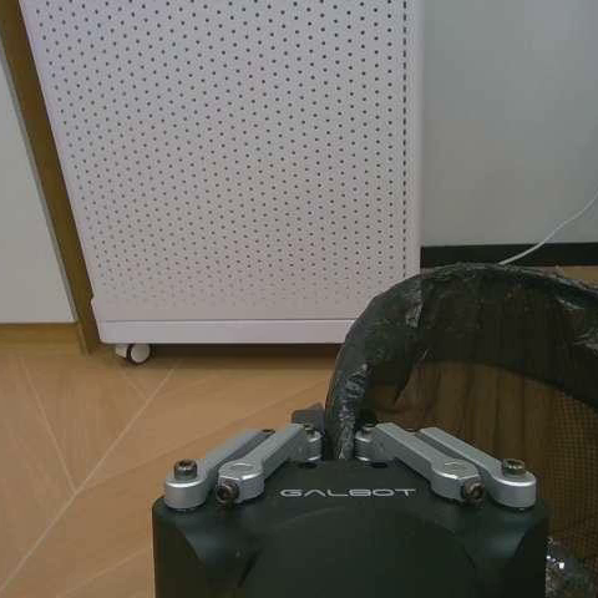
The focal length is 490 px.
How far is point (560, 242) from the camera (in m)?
1.193
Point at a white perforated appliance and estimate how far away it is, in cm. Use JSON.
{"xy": [237, 136], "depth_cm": 69.4}
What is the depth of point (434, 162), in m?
1.168
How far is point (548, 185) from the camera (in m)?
1.147
